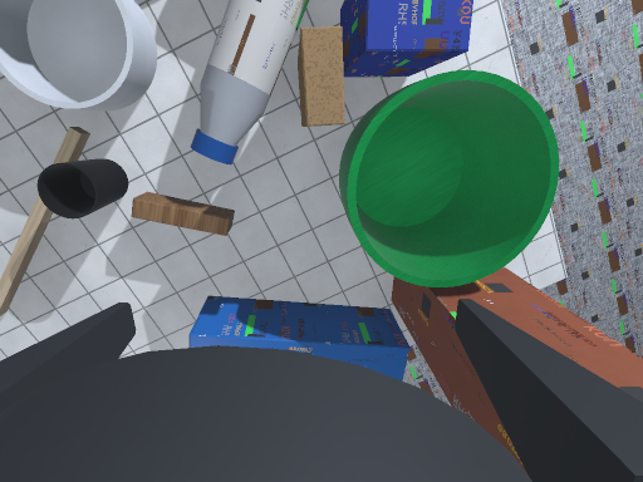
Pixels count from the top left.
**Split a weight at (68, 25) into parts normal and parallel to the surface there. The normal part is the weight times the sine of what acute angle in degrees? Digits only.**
90

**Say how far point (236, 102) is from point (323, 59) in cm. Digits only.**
7

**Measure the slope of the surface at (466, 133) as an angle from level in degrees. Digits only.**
77

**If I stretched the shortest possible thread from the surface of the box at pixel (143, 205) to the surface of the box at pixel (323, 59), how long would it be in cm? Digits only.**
8

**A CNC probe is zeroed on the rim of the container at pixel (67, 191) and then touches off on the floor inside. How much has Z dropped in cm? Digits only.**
4

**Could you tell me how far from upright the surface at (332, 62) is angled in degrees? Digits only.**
90

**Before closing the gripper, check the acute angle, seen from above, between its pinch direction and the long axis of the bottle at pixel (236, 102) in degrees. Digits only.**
64

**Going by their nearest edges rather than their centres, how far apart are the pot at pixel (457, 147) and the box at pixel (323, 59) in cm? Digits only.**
1

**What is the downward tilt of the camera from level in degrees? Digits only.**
71

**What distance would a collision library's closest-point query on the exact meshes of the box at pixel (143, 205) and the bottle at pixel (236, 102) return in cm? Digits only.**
4

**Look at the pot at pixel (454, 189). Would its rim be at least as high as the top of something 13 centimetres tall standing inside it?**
no

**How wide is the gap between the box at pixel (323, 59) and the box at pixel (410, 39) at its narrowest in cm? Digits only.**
1

